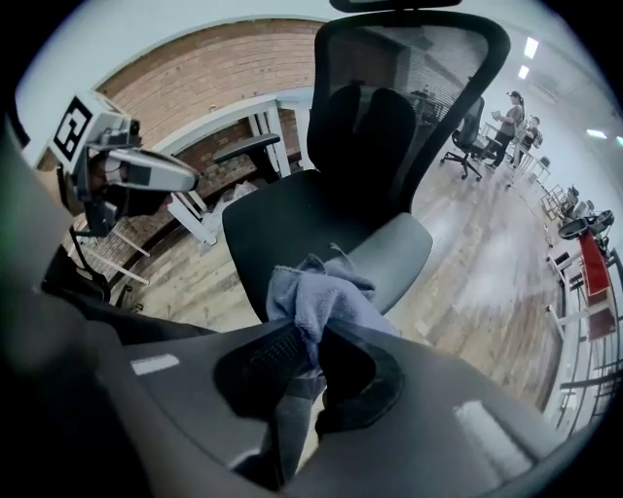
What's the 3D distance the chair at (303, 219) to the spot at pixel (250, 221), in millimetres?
Roughly 181 millimetres in a straight line.
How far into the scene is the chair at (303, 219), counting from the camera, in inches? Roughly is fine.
I'd estimate 18 inches.
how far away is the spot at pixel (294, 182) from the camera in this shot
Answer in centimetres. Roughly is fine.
Approximately 57 centimetres.
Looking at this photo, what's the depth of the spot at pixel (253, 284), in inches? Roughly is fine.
Roughly 14 inches.
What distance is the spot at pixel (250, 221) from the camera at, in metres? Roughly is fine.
0.47 metres from the camera.
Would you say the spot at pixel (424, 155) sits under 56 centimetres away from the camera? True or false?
True.
